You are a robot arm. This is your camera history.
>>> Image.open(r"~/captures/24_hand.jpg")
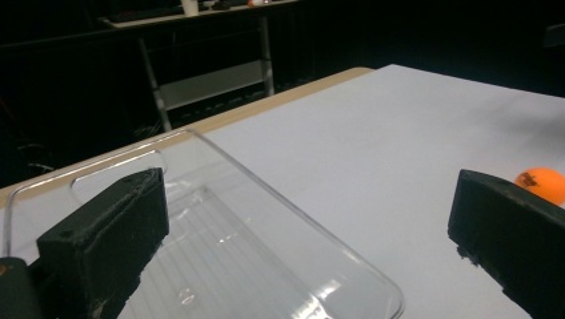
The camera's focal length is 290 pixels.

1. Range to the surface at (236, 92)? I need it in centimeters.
~228 cm.
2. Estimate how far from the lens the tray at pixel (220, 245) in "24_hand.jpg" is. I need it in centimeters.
~27 cm.
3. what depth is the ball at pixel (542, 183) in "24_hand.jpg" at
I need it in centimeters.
~26 cm.
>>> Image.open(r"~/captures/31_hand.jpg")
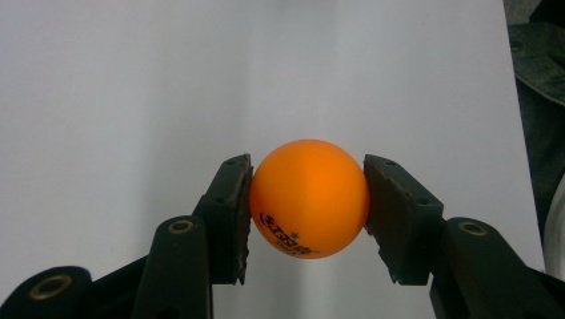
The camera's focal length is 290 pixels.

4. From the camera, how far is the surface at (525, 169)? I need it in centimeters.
~17 cm.
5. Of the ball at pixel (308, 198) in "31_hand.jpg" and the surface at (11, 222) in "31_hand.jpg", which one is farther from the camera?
The surface at (11, 222) in "31_hand.jpg".
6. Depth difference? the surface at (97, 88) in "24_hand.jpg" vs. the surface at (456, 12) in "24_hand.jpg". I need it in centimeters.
~50 cm.
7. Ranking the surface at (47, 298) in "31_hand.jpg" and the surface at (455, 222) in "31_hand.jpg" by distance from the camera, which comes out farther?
The surface at (455, 222) in "31_hand.jpg".
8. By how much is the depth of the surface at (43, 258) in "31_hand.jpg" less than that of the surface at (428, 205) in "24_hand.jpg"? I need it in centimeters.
11 cm.
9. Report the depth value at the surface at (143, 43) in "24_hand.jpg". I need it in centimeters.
~145 cm.
